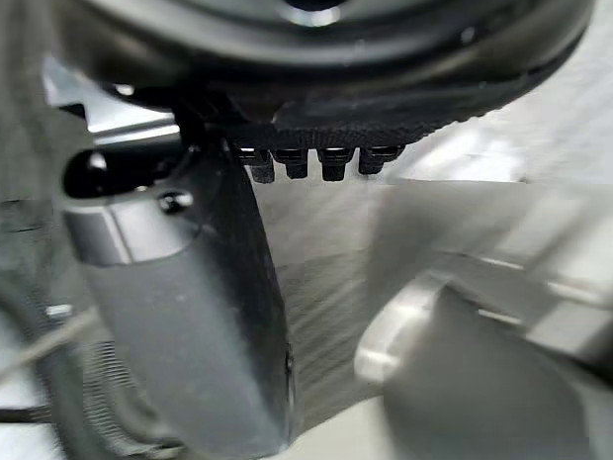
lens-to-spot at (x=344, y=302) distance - 71.0cm.
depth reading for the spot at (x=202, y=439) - 6.4cm.
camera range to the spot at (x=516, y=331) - 13.4cm.
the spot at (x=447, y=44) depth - 4.3cm.
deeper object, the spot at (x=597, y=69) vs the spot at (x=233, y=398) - The spot at (x=597, y=69).
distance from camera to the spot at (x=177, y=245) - 4.7cm.
